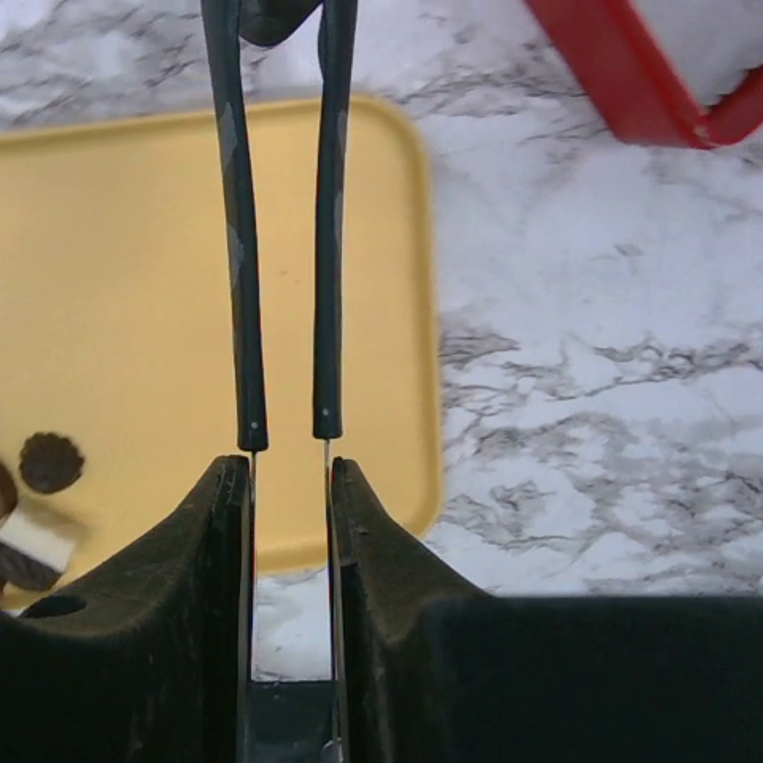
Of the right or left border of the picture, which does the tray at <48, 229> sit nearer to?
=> left
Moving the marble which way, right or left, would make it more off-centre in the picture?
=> right
